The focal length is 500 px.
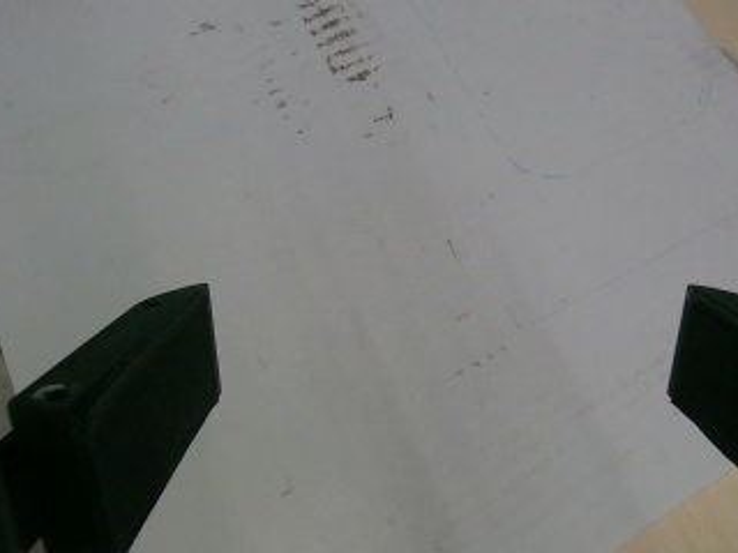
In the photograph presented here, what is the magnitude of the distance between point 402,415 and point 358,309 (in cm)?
6.2

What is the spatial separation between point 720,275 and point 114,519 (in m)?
0.349

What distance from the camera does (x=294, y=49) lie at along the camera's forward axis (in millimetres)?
326

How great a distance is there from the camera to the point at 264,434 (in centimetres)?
25.6

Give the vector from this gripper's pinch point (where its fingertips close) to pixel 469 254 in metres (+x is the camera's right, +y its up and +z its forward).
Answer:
(0.045, 0.019, 0.182)

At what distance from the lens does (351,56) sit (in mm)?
328

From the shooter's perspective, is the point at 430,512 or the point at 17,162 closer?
the point at 430,512

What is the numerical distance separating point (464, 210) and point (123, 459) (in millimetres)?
259

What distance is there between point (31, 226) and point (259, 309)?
13.2 cm

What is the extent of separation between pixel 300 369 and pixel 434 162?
0.489 ft

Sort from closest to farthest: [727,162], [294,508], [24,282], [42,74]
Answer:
[294,508] < [24,282] < [42,74] < [727,162]

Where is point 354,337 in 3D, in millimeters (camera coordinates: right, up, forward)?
(-8, -33, 274)

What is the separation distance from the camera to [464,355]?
27.5cm

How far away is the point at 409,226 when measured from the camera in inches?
11.64

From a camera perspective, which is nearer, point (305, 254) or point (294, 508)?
point (294, 508)

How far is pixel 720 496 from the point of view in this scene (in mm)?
264

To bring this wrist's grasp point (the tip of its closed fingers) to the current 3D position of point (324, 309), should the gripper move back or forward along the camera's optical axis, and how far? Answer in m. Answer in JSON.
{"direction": "forward", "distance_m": 0.166}

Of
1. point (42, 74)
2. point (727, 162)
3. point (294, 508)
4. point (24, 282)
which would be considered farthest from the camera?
point (727, 162)

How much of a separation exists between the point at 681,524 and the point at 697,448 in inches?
1.65

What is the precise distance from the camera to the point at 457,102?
32.4 cm

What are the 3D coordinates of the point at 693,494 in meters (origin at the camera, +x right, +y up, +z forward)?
(0.177, -0.119, 0.262)

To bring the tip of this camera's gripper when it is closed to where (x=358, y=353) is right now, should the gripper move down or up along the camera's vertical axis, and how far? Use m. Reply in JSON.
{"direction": "down", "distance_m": 0.035}

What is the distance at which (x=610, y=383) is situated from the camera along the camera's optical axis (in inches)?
10.89

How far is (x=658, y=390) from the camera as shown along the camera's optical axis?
27.8cm

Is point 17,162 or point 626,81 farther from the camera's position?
point 626,81

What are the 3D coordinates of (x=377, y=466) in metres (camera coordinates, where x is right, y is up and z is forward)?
(0.004, -0.097, 0.255)

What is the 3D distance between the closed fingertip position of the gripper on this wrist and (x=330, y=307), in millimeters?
170
